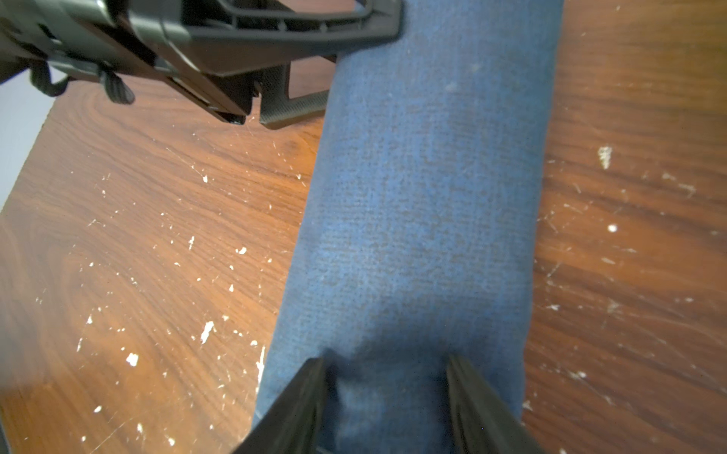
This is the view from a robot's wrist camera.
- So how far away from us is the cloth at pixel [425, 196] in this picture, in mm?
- Around 96 mm
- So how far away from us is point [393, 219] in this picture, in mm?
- Around 97 mm
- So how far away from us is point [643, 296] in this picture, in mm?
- Around 93 mm
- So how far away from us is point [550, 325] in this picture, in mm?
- Around 102 mm
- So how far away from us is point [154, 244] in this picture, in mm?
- Around 228 mm
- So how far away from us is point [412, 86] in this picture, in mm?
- Around 104 mm
